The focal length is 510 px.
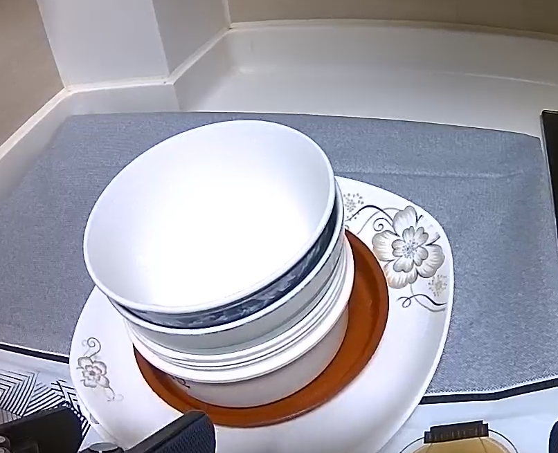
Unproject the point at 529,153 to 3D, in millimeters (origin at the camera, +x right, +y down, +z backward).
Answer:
(209, -68, -404)

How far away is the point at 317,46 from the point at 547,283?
0.42 m

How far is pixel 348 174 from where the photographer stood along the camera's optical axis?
1.371ft

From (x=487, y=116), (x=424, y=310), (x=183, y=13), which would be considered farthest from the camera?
(x=183, y=13)

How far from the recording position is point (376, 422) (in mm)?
227

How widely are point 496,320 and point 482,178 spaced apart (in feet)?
0.49

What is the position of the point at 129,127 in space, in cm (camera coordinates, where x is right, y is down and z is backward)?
(-15.8, -10.5, -52.3)

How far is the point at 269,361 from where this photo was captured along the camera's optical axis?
0.23 m

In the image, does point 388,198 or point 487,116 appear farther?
point 487,116

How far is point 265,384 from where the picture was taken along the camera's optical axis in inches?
9.54

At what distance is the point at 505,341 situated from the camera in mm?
264

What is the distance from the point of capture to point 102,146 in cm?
50.7

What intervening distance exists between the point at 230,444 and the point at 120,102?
423 mm

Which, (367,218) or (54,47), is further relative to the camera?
(54,47)

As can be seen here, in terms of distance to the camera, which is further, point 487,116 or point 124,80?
point 124,80

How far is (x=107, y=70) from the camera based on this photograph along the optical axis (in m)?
0.54

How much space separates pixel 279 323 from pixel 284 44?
18.33 inches

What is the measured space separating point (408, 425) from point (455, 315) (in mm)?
82

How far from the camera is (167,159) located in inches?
10.72

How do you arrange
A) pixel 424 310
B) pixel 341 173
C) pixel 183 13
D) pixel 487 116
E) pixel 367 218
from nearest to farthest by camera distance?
pixel 424 310 < pixel 367 218 < pixel 341 173 < pixel 487 116 < pixel 183 13

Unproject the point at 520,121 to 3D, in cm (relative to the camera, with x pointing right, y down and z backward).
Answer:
(23.0, -10.9, -46.3)

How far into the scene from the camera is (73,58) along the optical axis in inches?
21.26

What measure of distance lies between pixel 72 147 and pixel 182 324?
37.9cm
